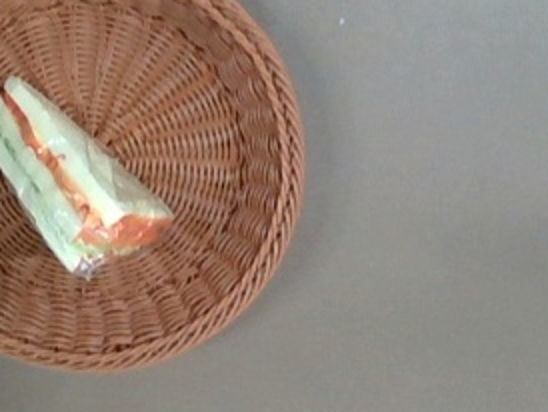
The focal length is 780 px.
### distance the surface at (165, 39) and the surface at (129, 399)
28.1 centimeters

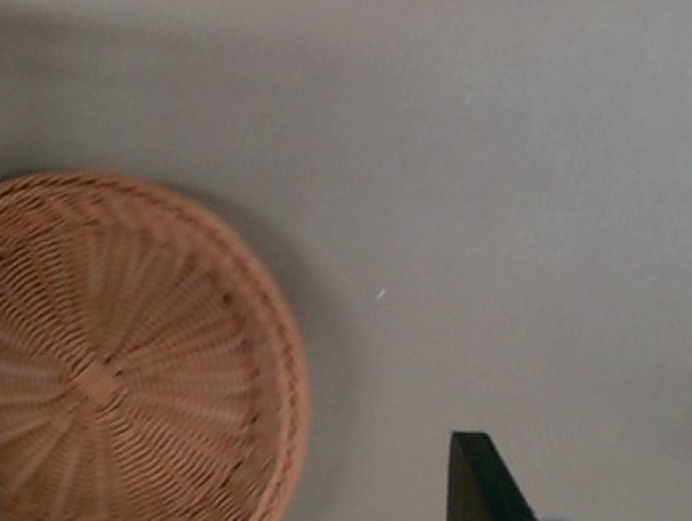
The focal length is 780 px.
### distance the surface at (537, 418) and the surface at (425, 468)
8.3 centimeters

